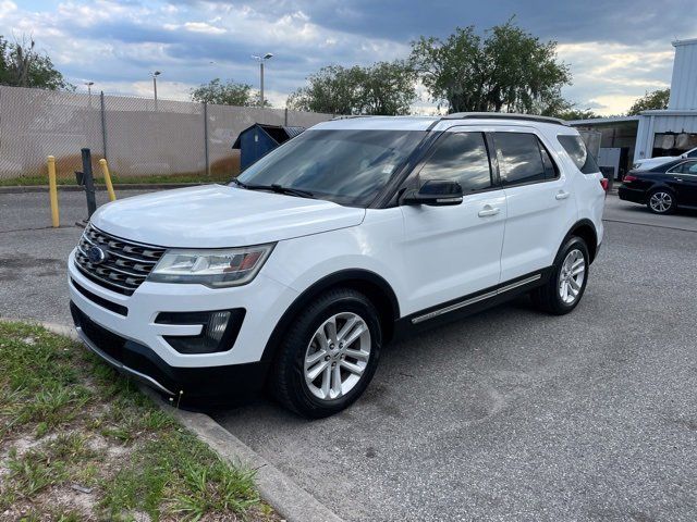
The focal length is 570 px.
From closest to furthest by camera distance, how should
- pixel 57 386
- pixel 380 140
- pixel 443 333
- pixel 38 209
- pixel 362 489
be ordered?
pixel 362 489
pixel 57 386
pixel 380 140
pixel 443 333
pixel 38 209

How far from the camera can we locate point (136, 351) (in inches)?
118

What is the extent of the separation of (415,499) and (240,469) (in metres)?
0.85

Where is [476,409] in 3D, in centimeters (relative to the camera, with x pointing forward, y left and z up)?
(366, -83, -96)

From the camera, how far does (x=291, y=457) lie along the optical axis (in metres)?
3.07

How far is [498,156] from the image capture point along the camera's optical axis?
455cm

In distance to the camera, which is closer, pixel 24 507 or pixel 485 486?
pixel 24 507

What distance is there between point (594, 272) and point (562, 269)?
236 cm

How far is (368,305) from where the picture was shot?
3.49 meters

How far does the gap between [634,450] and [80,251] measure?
3.53 m

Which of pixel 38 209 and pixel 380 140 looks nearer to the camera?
pixel 380 140

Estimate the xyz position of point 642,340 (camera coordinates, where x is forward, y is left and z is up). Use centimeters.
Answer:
(496, -257, -70)

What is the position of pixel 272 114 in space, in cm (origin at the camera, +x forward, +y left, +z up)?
(2038, 272, 526)

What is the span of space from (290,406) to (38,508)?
52.2 inches

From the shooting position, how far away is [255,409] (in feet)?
11.7

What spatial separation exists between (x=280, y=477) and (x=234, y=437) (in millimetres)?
436

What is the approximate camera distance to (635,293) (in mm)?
6477

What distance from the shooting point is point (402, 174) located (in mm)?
3773

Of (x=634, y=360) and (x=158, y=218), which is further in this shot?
(x=634, y=360)

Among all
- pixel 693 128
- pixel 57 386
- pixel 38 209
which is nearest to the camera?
pixel 57 386

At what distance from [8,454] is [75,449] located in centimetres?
30

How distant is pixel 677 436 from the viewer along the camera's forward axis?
3359 mm

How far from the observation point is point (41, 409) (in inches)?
120
